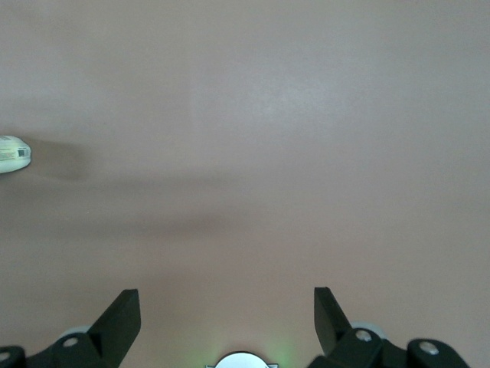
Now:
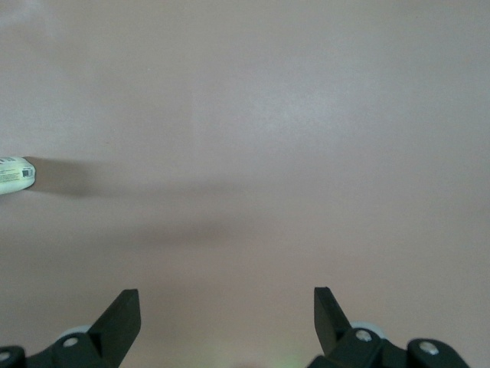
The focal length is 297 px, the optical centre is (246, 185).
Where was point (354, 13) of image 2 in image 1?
out of view
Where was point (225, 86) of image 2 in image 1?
[224, 68]
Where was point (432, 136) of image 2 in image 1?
[427, 123]
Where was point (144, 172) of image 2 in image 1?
[141, 154]
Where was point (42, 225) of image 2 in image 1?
[38, 206]
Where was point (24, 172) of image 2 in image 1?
[20, 151]
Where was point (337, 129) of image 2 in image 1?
[334, 114]
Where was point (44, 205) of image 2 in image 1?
[39, 186]
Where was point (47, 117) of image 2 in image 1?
[42, 97]
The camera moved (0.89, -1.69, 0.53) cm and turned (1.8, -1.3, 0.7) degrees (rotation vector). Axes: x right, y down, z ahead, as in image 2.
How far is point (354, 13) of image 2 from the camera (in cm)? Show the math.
Same point in image 1: out of view, so can't triangulate
Depth ≈ 59.3 cm
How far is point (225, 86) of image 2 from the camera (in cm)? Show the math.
Same point in image 1: (224, 68)
Lens distortion: small
Without the rotation = (224, 68) rotated by (-1.8, 1.3, -0.7) degrees = (230, 79)
Disparity in y = 79 - 86 = -7 px, too small to triangulate
Depth ≈ 61.8 cm
